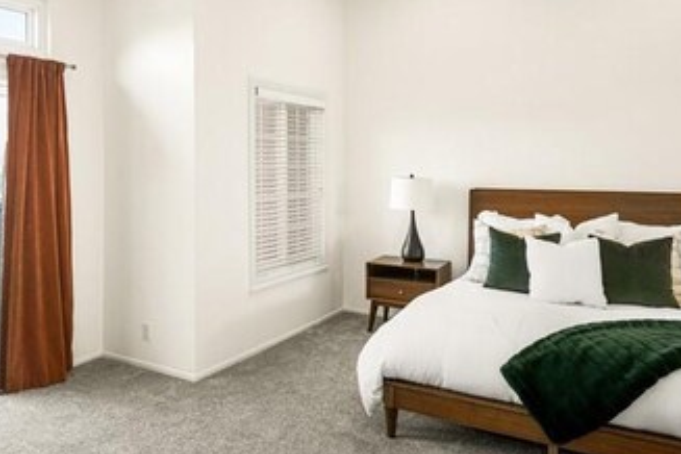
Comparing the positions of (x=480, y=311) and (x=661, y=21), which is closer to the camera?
(x=480, y=311)

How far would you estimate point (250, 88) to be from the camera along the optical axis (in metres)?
4.35

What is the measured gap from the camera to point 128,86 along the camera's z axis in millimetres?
4051

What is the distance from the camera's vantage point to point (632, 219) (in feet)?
15.6

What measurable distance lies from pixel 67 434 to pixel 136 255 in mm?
1373

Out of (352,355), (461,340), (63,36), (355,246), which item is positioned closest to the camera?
(461,340)

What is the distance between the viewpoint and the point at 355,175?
18.9 ft

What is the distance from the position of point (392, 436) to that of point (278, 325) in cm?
177

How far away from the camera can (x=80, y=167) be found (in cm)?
406

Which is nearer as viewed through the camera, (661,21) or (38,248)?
(38,248)

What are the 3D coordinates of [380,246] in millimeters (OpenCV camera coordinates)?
(327, 168, 5702)

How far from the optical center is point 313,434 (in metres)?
3.28

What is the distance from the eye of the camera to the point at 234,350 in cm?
433

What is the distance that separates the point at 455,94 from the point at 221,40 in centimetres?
223

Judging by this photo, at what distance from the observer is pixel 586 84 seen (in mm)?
4901

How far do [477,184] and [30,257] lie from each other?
11.8ft

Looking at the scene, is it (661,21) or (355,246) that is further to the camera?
(355,246)

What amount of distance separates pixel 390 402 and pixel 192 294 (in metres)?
1.46

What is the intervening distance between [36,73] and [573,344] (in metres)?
3.40

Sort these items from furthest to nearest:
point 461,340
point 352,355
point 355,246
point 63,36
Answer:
point 355,246, point 352,355, point 63,36, point 461,340

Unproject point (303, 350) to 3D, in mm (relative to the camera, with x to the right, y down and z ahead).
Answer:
(-319, 938, 4660)

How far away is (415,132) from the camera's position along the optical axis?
548cm

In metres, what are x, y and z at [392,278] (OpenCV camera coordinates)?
(0.39, 0.41, 5.11)
